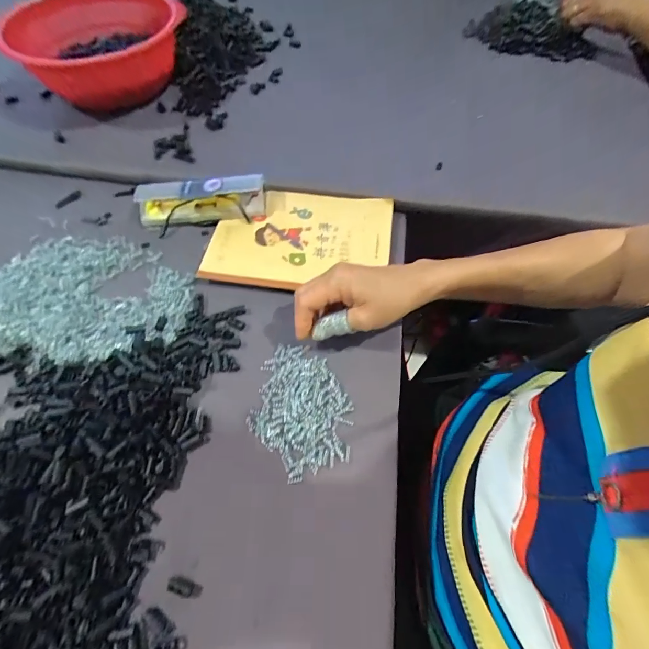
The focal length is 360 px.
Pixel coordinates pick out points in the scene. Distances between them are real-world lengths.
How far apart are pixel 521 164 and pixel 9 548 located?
2.755 ft

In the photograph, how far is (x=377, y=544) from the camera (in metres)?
0.302

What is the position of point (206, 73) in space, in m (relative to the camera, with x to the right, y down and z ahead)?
(-0.184, -0.394, 0.563)

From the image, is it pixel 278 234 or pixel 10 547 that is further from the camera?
pixel 278 234

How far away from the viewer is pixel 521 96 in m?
0.694

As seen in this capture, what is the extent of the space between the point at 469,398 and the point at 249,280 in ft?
0.897

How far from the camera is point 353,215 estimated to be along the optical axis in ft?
1.458

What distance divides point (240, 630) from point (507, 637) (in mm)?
189

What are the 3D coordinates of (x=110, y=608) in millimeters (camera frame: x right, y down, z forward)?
(-154, 204, 260)

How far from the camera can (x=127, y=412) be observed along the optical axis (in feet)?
1.032

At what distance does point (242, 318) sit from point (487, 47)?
27.14 inches

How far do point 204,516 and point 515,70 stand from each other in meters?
0.846

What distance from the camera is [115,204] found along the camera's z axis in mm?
481

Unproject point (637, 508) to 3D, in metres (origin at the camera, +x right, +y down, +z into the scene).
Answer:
(0.152, 0.089, 0.176)

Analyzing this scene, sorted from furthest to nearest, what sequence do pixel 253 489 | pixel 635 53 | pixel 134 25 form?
pixel 635 53 → pixel 134 25 → pixel 253 489

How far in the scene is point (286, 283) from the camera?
0.399 m

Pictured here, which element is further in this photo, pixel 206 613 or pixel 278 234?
pixel 278 234

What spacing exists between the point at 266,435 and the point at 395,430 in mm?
117

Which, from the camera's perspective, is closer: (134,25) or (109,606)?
(109,606)

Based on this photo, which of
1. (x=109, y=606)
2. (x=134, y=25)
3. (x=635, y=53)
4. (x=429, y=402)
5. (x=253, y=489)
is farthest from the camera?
(x=635, y=53)

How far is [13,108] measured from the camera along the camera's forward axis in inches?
22.59

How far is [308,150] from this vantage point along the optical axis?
75.8 cm

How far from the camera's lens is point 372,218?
1.446 feet
